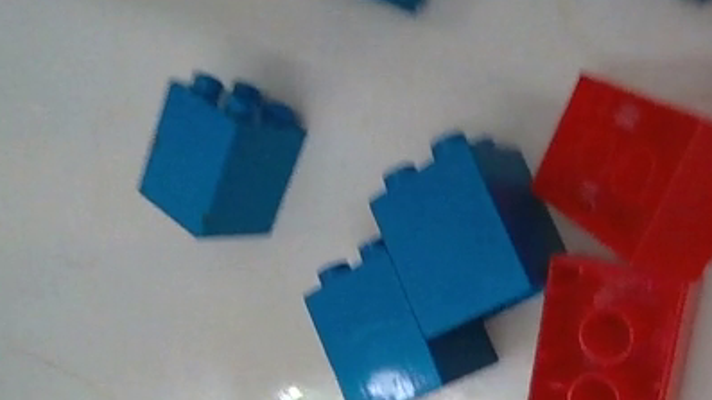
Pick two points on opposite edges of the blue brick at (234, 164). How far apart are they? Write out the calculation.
Real size: about 4.2 cm
Endpoints: (155, 140), (288, 181)
Size in pixels = sqrt((288 - 155)^2 + (181 - 140)^2) = 139 px
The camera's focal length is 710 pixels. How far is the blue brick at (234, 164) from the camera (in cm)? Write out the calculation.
Distance from the camera = focal length * real size / size in pixels = 710 * 4.2 / 139 = 21.5 cm
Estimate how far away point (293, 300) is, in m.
0.24
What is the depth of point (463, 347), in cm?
18.8
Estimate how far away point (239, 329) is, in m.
0.25
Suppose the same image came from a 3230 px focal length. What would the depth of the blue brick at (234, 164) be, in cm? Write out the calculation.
Distance from the camera = focal length * real size / size in pixels = 3230 * 4.2 / 139 = 97.6 cm
